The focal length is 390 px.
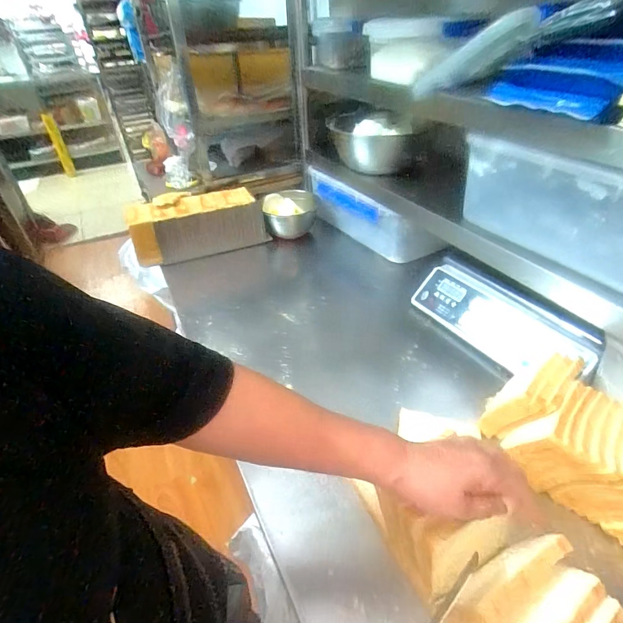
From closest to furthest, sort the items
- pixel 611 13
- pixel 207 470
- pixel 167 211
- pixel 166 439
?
1. pixel 166 439
2. pixel 611 13
3. pixel 167 211
4. pixel 207 470

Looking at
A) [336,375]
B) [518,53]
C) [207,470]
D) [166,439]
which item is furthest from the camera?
[207,470]

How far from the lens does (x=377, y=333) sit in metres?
0.779

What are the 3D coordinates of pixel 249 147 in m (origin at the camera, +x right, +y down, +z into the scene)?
(-0.209, -0.549, 1.289)

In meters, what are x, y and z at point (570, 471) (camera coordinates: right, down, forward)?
(0.310, 0.192, 0.462)

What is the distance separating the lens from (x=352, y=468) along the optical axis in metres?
0.338

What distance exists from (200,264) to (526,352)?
0.771m

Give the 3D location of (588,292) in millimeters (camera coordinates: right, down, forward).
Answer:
(396, -28, 552)

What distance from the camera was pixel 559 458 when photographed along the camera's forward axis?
18.19 inches

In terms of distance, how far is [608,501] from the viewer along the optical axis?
448 millimetres

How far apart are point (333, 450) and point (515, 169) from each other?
49.4 cm

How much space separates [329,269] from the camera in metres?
0.994

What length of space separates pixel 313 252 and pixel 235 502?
921 mm

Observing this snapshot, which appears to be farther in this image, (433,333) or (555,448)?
(433,333)

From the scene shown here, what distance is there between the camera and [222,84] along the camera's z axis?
137.9 centimetres

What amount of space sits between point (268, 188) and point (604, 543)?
42.25 inches

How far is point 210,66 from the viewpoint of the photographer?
1301 millimetres

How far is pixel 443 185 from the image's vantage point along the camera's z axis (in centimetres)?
88.1

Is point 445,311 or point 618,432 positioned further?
point 445,311

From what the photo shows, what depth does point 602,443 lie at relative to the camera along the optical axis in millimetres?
454

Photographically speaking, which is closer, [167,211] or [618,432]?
[618,432]

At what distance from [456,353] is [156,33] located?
116.3 cm

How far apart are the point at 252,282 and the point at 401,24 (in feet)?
2.008
